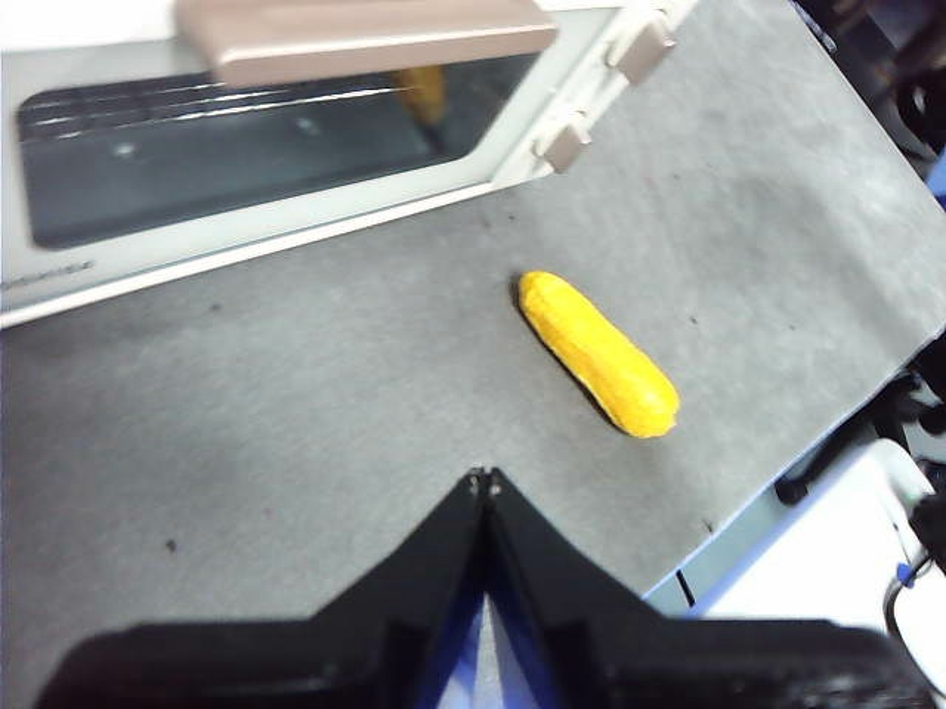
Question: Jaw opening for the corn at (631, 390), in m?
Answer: I'd say 0.040 meters.

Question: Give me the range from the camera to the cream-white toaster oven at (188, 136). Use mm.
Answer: Around 339 millimeters.

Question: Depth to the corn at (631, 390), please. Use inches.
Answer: Its depth is about 16.3 inches.

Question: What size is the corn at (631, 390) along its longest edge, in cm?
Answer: Around 13.3 centimeters long.

